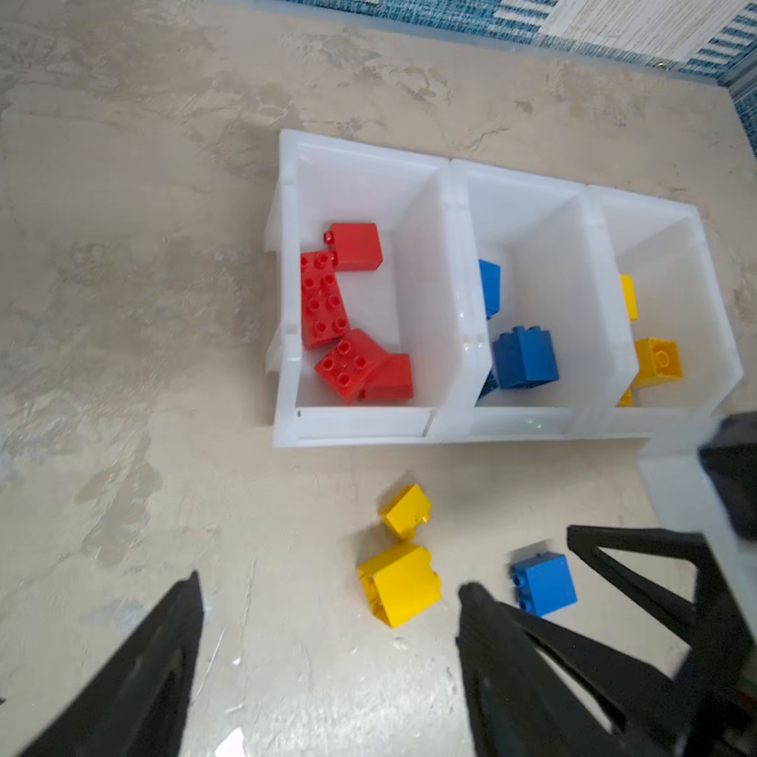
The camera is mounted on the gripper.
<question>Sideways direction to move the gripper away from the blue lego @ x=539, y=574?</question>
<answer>left</answer>
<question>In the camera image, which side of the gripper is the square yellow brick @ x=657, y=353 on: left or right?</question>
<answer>right</answer>
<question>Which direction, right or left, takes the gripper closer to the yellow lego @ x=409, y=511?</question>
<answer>right</answer>
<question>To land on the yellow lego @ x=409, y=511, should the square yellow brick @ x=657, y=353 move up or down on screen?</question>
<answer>down</answer>
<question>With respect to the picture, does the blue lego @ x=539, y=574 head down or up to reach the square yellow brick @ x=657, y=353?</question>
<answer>up</answer>
